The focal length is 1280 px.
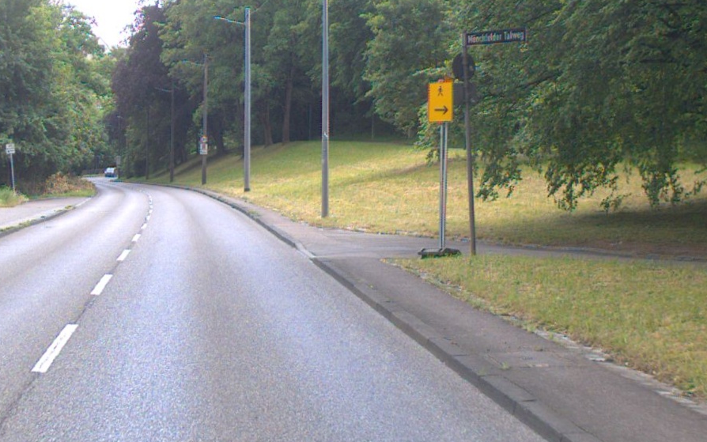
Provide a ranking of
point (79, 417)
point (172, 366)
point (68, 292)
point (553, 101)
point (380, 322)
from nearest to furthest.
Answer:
1. point (79, 417)
2. point (172, 366)
3. point (380, 322)
4. point (68, 292)
5. point (553, 101)

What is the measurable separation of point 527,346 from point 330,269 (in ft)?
29.6

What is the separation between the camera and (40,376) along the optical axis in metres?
9.59

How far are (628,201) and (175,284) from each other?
53.2 ft

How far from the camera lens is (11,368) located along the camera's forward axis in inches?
389

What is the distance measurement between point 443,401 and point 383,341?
9.69 feet

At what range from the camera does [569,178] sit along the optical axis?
2989 cm

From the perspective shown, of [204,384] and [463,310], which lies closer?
[204,384]

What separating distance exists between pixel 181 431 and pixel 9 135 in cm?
6497

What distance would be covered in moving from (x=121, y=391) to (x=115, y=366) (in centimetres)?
118

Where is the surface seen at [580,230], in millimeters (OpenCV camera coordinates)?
(4407, 168, 25555)

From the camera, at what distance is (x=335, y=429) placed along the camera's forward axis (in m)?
7.75

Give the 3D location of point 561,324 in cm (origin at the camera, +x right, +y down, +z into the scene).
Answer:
(189, 90, 1198)

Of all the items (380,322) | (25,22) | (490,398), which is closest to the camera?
(490,398)

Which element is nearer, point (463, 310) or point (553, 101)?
point (463, 310)

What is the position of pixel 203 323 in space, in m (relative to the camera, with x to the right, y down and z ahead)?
(-1.54, 1.01, 13.05)

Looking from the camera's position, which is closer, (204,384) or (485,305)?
(204,384)

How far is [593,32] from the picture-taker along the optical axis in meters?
20.9

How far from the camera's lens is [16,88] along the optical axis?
7082 cm

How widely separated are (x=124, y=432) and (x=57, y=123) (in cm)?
6668

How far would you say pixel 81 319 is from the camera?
13251 millimetres

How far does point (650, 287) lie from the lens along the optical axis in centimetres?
1366

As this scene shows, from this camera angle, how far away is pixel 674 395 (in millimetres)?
8487
